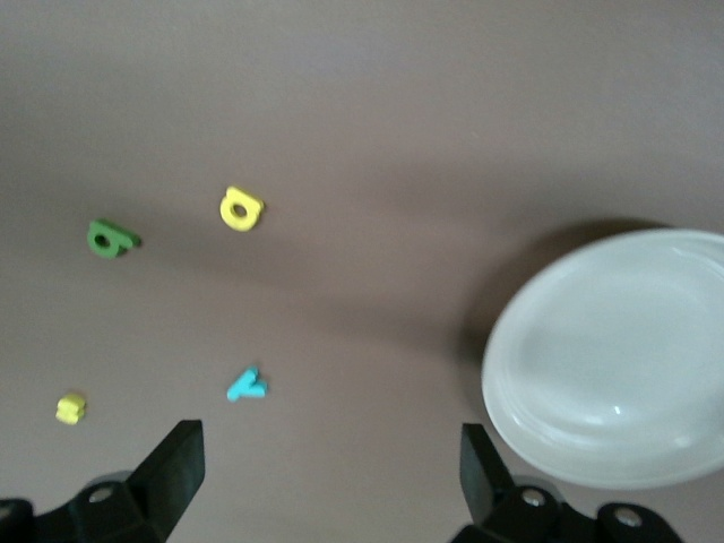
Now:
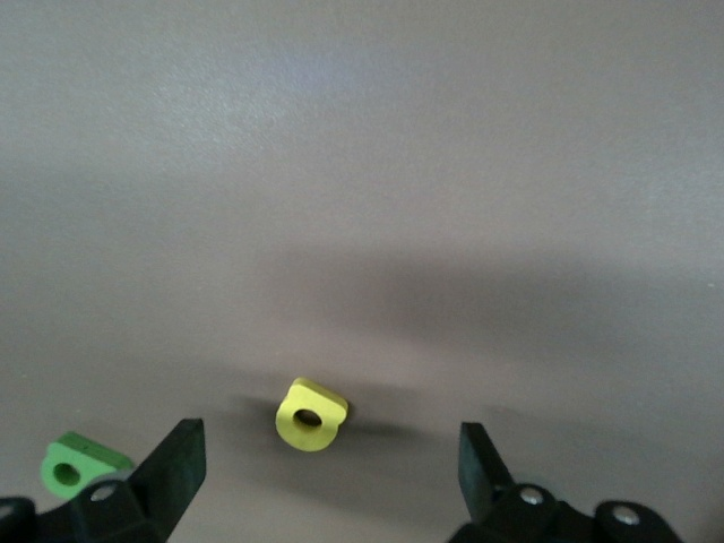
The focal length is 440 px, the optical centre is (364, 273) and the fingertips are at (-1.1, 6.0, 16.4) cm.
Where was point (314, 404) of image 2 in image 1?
[242, 201]
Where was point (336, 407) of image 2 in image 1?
[256, 204]
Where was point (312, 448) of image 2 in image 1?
[242, 229]
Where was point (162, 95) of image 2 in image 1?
out of view
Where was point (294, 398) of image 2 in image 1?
[230, 197]
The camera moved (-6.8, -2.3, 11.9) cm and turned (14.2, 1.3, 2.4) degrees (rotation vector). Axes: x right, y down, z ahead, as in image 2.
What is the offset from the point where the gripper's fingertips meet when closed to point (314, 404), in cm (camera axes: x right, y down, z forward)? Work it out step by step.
Match in image 1: (242, 201)
Lens distortion: small
Without the rotation = (242, 201) rotated by (-14.2, -1.3, -2.4) degrees = (232, 316)
Shift in y = 316 − 404 = -88 px
Pixels from centre = 316 − 273 = 43 px
Depth = (focal length × move down − pixels from centre × move ahead) / shift = (440 × (-2.3) − 43 × 11.9) / (-88) = (-1012 − 511.7) / (-88) = -1523.7 / (-88) = 17.3 cm
Right of the camera = (x − centre x) × depth / focal length = (314 − 364) × 17.3 / 440 = -2.0 cm
Down from the camera = (y − centre y) × depth / focal length = (404 − 273) × 17.3 / 440 = 5.2 cm
Offset = (right, down, depth) − fingertips = (-2.0, 5.2, 17.3) − (-1.1, 6.0, 16.4) = (-0.9, -0.8, 0.9) cm
Between the fingers? maybe
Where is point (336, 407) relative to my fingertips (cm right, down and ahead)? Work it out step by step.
Match in image 1: (256, 204)
Lens distortion: small
Without the rotation = (256, 204) rotated by (-14.2, -1.3, -2.4) degrees = (246, 318)
Shift in x = 246 − 336 = -90 px
Pixels from centre = 246 − 364 = -118 px
Depth = (focal length × move right − pixels from centre × move ahead) / shift = (440 × (-6.8) − (-118) × 11.9) / (-90) = (-2992 − (-1404.2)) / (-90) = -1587.8 / (-90) = 17.6 cm
Right of the camera = (x − centre x) × depth / focal length = (336 − 364) × 17.6 / 440 = -1.1 cm
Down from the camera = (y − centre y) × depth / focal length = (407 − 273) × 17.6 / 440 = 5.4 cm
Offset = (right, down, depth) − fingertips = (-1.1, 5.4, 17.6) − (-1.1, 6.0, 16.4) = (0.0, -0.6, 1.2) cm
Between the fingers? maybe
